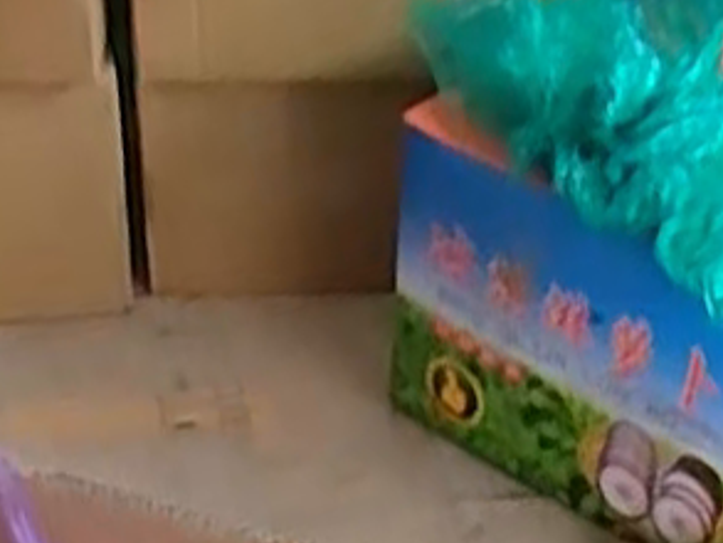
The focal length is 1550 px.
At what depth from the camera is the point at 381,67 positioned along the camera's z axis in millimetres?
1265

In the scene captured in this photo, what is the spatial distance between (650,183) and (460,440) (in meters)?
0.30

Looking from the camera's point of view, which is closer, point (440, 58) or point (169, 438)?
point (440, 58)

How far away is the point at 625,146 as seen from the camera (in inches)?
36.23

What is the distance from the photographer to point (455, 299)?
1029 mm

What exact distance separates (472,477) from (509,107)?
273mm

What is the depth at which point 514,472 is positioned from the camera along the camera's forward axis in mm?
1075

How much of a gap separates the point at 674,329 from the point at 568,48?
0.643 feet

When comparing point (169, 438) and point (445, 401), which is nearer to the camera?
point (445, 401)

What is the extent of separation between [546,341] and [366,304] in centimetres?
42.4

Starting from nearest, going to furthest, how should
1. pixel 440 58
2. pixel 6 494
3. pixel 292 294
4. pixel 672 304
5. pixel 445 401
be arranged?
pixel 6 494, pixel 672 304, pixel 440 58, pixel 445 401, pixel 292 294

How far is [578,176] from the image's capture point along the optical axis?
887 millimetres

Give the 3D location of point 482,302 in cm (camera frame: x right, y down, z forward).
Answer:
(7.9, 2.0, 101.4)

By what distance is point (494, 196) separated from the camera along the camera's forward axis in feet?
3.26

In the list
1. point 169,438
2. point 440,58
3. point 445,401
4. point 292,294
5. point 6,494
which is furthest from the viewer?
point 292,294

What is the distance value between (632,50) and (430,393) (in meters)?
0.32

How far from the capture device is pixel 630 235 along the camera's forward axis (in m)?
0.89

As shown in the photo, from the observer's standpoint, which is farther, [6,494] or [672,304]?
[672,304]

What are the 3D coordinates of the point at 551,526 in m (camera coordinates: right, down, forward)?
(0.132, 0.177, 1.067)

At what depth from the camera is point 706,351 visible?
0.88m

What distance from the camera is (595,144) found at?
895 millimetres

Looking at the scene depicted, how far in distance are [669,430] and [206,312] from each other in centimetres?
55.5

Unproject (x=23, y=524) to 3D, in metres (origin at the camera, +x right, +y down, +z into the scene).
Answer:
(-0.105, 0.079, 0.490)
